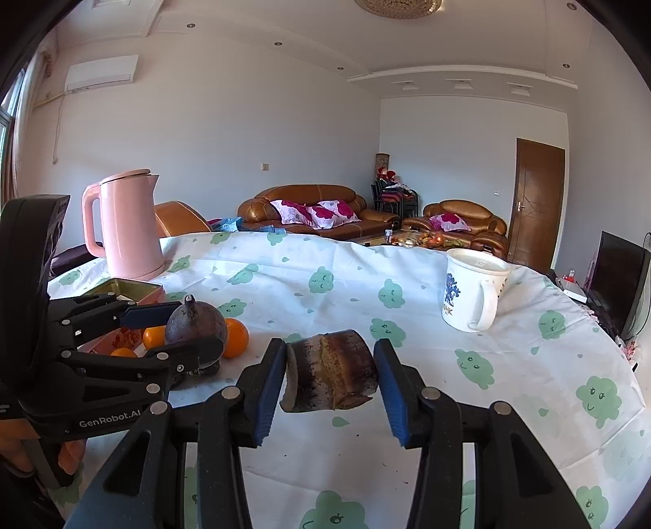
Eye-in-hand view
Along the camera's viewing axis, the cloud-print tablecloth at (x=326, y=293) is 0.40 m out.
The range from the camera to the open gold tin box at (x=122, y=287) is 0.32 m.
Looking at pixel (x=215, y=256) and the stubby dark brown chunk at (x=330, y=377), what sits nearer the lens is the stubby dark brown chunk at (x=330, y=377).
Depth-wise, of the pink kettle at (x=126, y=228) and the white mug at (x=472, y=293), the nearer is the white mug.
